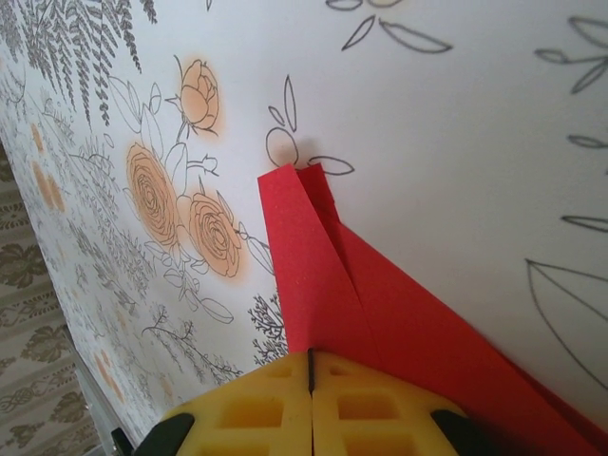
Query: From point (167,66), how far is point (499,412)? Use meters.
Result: Approx. 0.109 m
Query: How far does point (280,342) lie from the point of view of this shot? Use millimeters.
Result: Approx. 104 mm
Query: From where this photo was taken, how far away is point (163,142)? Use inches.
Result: Approx. 4.6 in
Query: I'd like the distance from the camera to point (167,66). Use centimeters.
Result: Approx. 10.0 cm
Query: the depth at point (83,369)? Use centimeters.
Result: Approx. 52.7 cm
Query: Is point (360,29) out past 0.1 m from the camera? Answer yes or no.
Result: No
